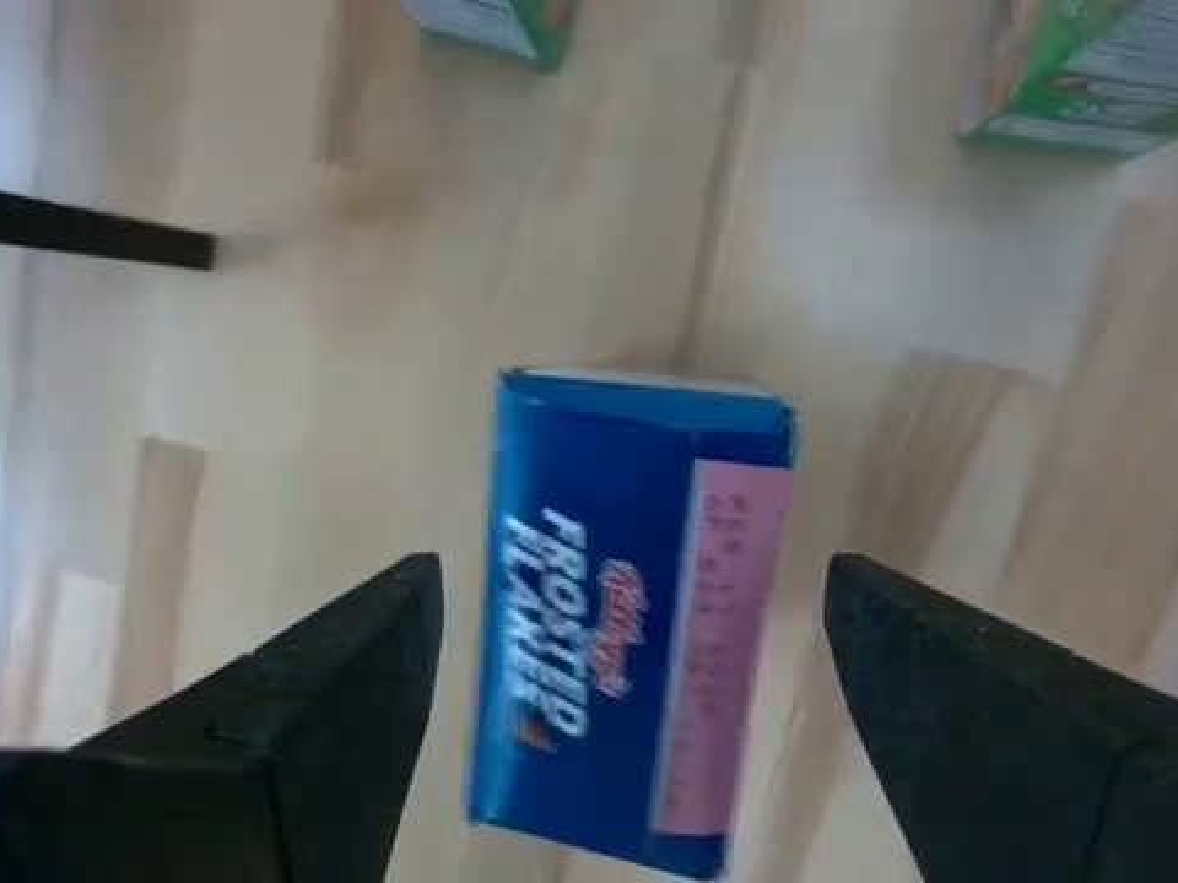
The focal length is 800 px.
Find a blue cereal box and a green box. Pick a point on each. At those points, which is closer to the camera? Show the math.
Blue cereal box: pixel (641, 462), depth ≈ 10.5 cm
Green box: pixel (1110, 74), depth ≈ 15.0 cm
Depths: 10.5 < 15.0
Answer: blue cereal box
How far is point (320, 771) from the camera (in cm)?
6.8
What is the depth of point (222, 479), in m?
0.253
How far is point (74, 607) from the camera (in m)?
0.268
